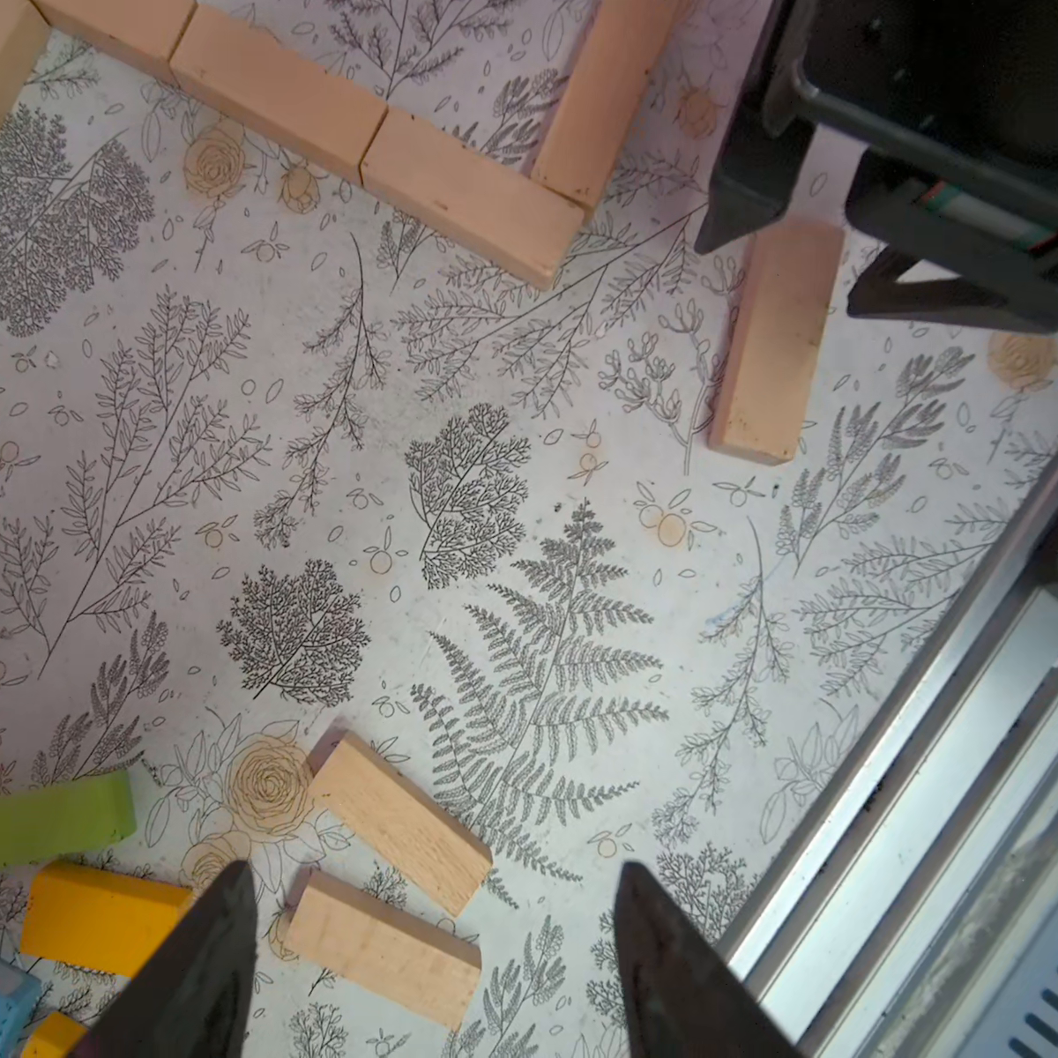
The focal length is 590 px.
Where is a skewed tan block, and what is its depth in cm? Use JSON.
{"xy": [754, 428], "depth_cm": 23.4}
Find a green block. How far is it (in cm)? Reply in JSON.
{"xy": [78, 817], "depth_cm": 23.6}
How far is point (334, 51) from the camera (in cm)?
25.3
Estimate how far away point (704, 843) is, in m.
0.240
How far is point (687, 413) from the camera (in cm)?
24.5
